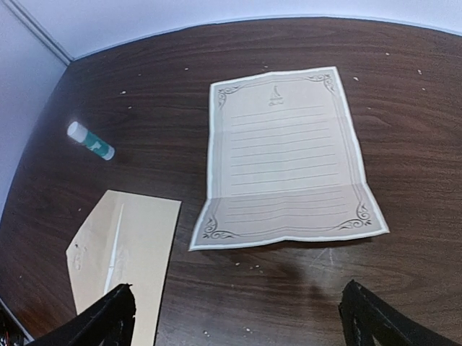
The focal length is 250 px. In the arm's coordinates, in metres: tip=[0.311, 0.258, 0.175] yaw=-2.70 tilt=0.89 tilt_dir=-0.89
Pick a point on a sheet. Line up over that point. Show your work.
Sheet: at (286, 176)
Where the gripper would land: (283, 287)
Offset right in the image: about 0.013 m
Offset up in the image: about 0.123 m
Image right, in the arm's axes = (cos(yaw), sin(yaw)) = (cos(-2.70), sin(-2.70)) = (-0.904, -0.427)
Image up, in the arm's axes = (-sin(yaw), cos(yaw)) = (0.427, -0.904)
Move = offset right * image right + offset up * image up = 0.013 * (-0.904, -0.427) + 0.123 * (0.427, -0.904) = (0.041, -0.117) m
Target = tip + move = (0.311, 0.258) + (0.041, -0.117) = (0.352, 0.141) m
Distance to move = sqrt(0.041^2 + (-0.117)^2) = 0.124 m
Lined up to begin with (within 0.02 m)? 0.124 >= 0.02, so no
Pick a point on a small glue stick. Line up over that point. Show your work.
Small glue stick: at (77, 132)
Where the gripper would land: (283, 287)
Offset right in the image: about -0.256 m
Offset up in the image: about 0.192 m
Image right, in the arm's axes = (cos(yaw), sin(yaw)) = (cos(-2.70), sin(-2.70)) = (-0.904, -0.427)
Image up, in the arm's axes = (-sin(yaw), cos(yaw)) = (0.427, -0.904)
Move = offset right * image right + offset up * image up = -0.256 * (-0.904, -0.427) + 0.192 * (0.427, -0.904) = (0.313, -0.064) m
Target = tip + move = (0.311, 0.258) + (0.313, -0.064) = (0.624, 0.194) m
Distance to move = sqrt(0.313^2 + (-0.064)^2) = 0.319 m
Lined up to begin with (within 0.02 m)? 0.319 >= 0.02, so no
